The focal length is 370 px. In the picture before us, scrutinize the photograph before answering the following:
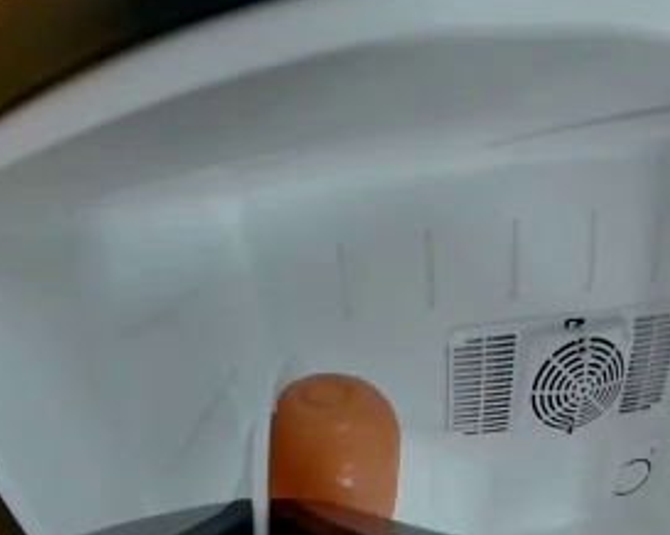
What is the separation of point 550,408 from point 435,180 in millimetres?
203

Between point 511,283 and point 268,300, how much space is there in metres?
0.172

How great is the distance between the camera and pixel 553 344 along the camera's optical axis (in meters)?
0.264

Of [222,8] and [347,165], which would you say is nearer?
[222,8]

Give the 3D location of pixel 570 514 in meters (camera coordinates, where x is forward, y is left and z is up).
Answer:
(0.300, -0.245, -0.231)

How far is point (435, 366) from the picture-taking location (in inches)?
10.81

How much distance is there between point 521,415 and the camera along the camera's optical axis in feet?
0.920

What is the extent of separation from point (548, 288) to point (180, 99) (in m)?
0.274

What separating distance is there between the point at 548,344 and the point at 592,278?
5.7cm

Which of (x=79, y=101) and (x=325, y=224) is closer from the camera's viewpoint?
(x=79, y=101)

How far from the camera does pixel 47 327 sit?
0.285ft

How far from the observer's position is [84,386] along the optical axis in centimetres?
9.7

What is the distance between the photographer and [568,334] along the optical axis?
262 mm

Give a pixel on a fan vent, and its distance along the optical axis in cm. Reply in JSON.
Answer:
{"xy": [568, 381], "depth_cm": 26.8}

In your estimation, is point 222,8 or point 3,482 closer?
point 222,8

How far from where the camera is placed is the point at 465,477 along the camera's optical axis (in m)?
0.298

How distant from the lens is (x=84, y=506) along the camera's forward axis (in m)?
0.086

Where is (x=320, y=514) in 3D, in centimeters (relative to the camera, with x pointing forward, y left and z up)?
(8.7, 0.2, -6.6)

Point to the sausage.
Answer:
[335,438]
